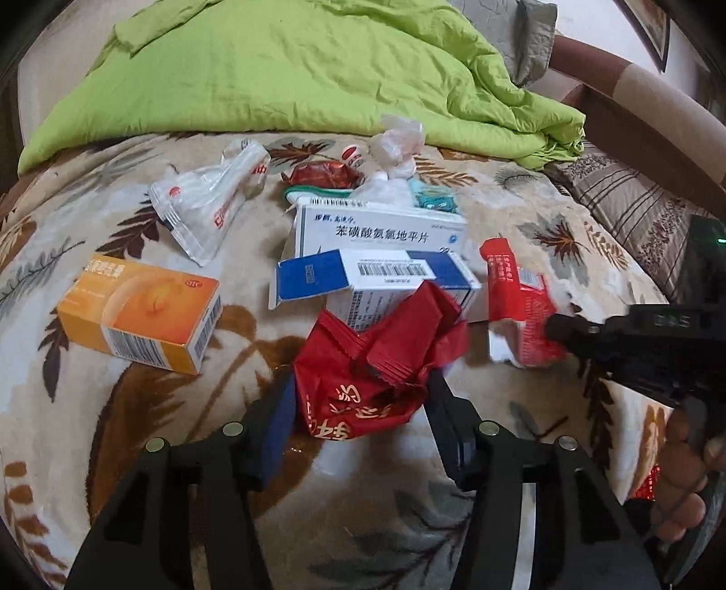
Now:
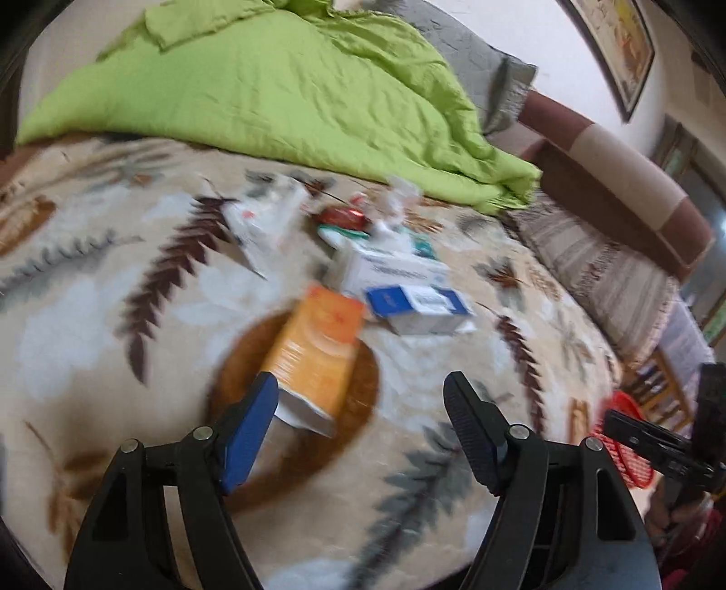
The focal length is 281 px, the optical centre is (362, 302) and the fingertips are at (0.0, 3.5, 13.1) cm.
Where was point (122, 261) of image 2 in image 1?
[63, 268]
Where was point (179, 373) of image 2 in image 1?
[86, 388]
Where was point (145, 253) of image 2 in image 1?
[82, 256]
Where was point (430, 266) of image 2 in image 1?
[434, 220]
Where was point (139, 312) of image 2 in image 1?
[56, 321]
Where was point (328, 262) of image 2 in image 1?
[289, 232]
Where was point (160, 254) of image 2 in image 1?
[94, 254]
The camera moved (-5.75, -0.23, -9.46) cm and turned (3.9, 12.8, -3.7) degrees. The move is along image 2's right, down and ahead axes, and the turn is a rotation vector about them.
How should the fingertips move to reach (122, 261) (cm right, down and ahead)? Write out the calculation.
Same point in image 1: (63, 268)
Lens distortion: too large to triangulate
Depth by eye ≈ 16.6 cm
Right of the camera ≈ -19.7 cm
Down from the camera ≈ -3.4 cm
From the fingertips = (right, down, depth) − fingertips = (-19.7, -3.4, 16.6) − (0.0, 3.5, 13.1) = (-19.7, -6.9, 3.5) cm
Is that point where the fingertips would close? no
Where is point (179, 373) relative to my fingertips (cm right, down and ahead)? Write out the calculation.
Same point in image 1: (86, 388)
Lens distortion: too large to triangulate
Depth by eye ≈ 14.2 cm
Right of the camera ≈ -11.2 cm
Down from the camera ≈ 4.4 cm
From the fingertips = (right, down, depth) − fingertips = (-11.2, 4.4, 14.2) − (0.0, 3.5, 13.1) = (-11.2, 0.9, 1.1) cm
Is that point where the fingertips would close? no
